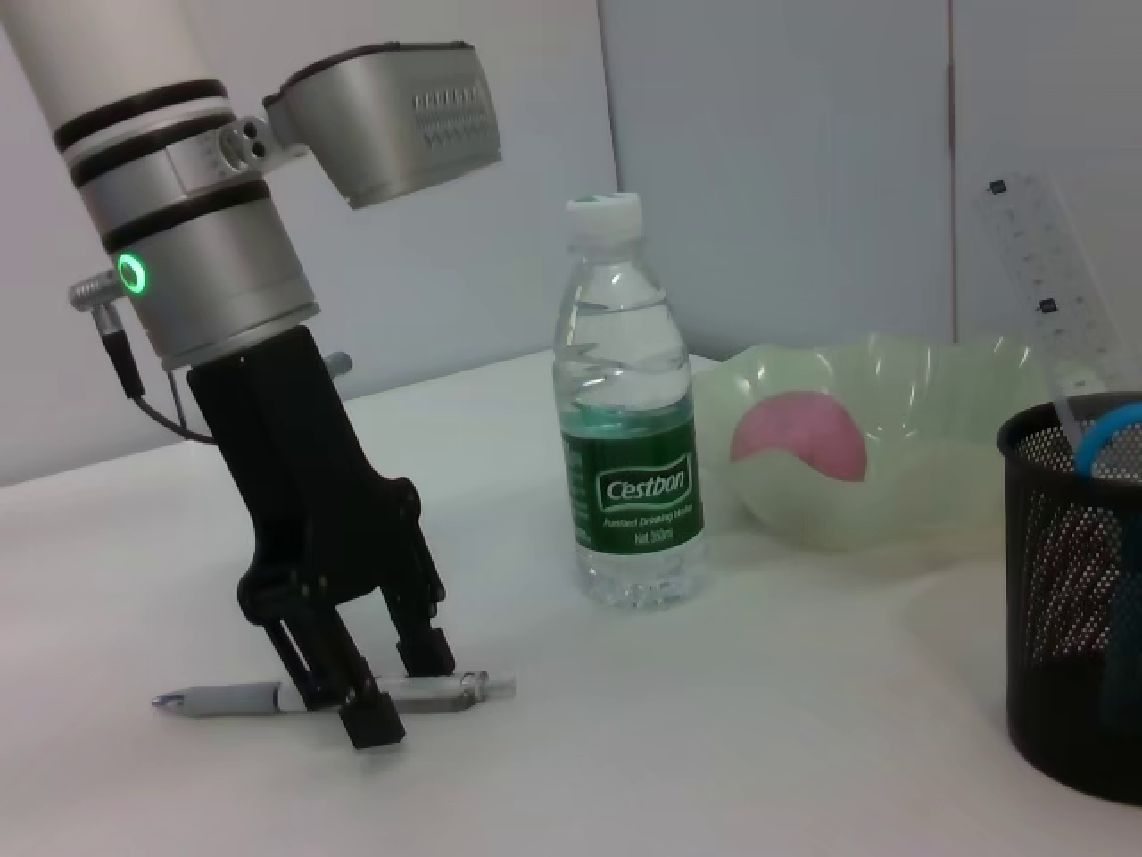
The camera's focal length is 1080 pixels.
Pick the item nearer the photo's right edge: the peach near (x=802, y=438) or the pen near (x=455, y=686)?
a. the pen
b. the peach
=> b
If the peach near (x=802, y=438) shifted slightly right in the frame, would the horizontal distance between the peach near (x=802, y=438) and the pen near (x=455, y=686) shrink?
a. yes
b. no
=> b
